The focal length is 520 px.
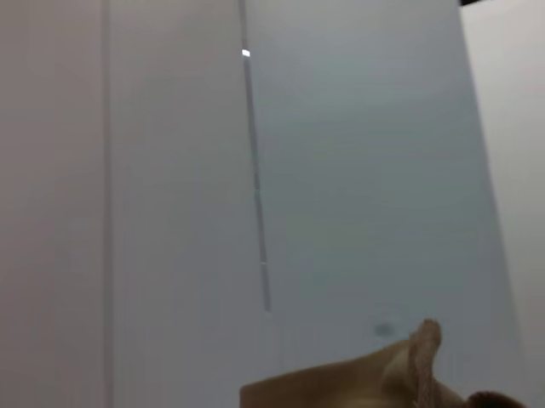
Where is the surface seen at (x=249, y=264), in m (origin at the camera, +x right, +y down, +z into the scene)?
(-0.031, 0.102, 0.899)

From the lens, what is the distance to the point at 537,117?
205.1 centimetres

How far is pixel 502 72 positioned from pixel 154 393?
2.00 metres

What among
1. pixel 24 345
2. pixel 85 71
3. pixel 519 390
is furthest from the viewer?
pixel 519 390

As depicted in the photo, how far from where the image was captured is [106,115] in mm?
618

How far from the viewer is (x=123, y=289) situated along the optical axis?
604mm

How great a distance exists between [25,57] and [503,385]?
2.533ft

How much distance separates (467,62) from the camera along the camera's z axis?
2.845 feet

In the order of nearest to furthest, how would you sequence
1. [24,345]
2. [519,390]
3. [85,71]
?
[24,345]
[85,71]
[519,390]

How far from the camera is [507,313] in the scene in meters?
0.80

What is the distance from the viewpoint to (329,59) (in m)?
0.97

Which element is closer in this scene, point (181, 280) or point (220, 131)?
point (181, 280)

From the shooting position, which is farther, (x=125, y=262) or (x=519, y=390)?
(x=519, y=390)

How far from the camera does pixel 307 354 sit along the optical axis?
2.941 feet

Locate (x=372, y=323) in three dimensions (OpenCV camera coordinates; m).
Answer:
(0.176, 0.196, 0.867)

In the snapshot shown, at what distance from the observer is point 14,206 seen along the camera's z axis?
483 mm

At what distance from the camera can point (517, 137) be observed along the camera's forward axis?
206.4 cm

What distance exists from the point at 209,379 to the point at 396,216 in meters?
0.40

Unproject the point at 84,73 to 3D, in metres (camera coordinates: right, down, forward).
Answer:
(-0.206, -0.151, 0.593)

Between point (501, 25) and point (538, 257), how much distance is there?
0.95 metres

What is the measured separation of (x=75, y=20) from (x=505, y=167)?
186.0cm

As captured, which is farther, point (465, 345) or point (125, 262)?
point (465, 345)

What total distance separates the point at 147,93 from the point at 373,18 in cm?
46.3
